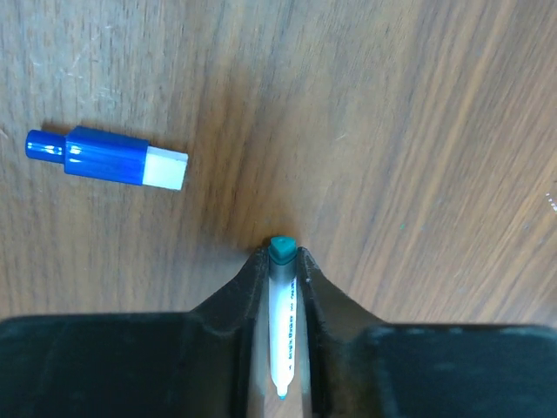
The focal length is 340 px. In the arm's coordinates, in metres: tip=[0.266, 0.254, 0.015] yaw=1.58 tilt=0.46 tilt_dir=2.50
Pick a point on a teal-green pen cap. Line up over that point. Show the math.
Teal-green pen cap: pixel (283, 248)
Where the gripper would land: (282, 255)
Offset right in the picture ≈ -0.001 m
Offset up in the picture ≈ 0.008 m
Picture right, in the arm's axes = (cos(yaw), sin(yaw)) = (cos(1.58), sin(1.58)) = (-0.009, 1.000)
Picture up, in the arm's axes = (-sin(yaw), cos(yaw)) = (-1.000, -0.009)
Move = offset right × picture right + offset up × picture up = -0.001 × (-0.009, 1.000) + 0.008 × (-1.000, -0.009) = (-0.008, -0.001) m
New position = tip + move = (0.266, 0.254) + (-0.008, -0.001) = (0.258, 0.253) m
Length of the move = √((-0.008)² + (-0.001)²) = 0.008 m
Lined up before the move (within 0.02 m)? 0.008 < 0.02, so yes
